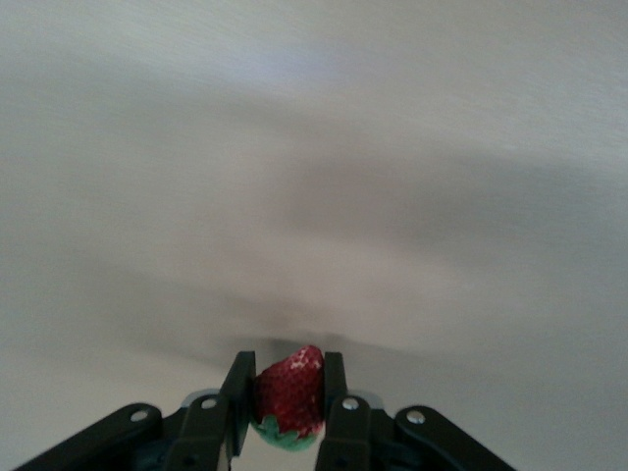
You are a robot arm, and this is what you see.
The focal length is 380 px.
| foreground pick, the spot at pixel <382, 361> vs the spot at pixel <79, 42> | The spot at pixel <79, 42>. |
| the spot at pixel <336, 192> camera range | 15 centimeters. |
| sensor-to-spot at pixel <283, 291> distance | 17 centimeters. |
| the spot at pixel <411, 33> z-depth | 13 centimeters. |
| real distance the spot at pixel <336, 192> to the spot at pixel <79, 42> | 11 centimeters. |
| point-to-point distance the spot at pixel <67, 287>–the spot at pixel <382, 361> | 15 centimeters. |
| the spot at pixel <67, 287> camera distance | 18 centimeters. |
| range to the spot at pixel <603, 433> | 17 centimeters. |
